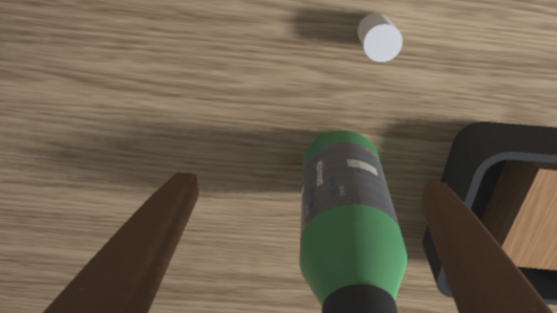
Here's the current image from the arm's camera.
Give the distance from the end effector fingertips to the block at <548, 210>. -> 0.184m.
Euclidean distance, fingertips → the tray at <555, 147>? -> 0.170m.
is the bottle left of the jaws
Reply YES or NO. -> NO.
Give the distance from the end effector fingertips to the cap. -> 0.100m.
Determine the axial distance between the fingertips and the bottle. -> 0.026m.
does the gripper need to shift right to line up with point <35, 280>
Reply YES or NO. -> NO.
